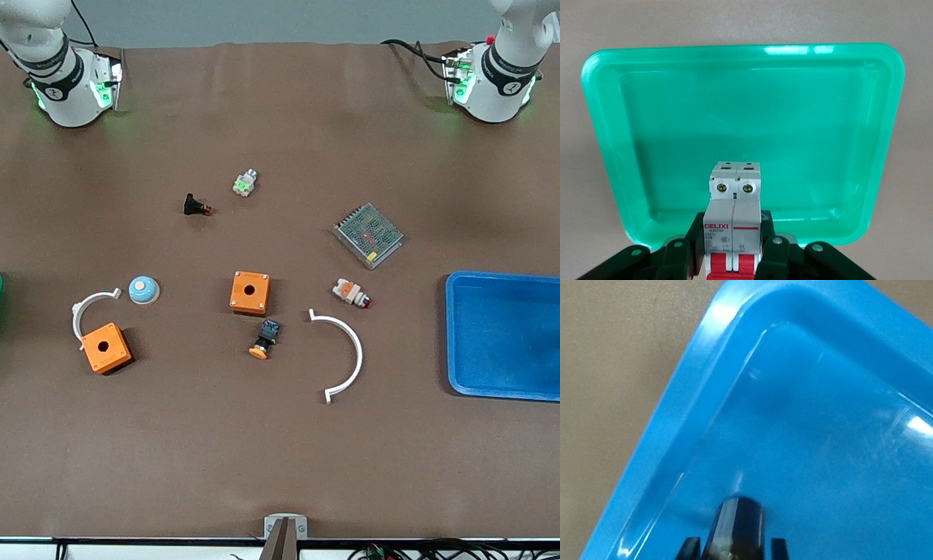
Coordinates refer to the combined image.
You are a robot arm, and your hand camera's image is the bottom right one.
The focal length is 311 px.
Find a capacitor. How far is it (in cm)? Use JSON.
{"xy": [733, 543], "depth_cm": 14.4}
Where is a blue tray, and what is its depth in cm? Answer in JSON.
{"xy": [855, 455], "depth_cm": 17.2}
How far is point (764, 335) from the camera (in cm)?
15.5
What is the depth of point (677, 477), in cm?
17.8
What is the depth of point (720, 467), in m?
0.178
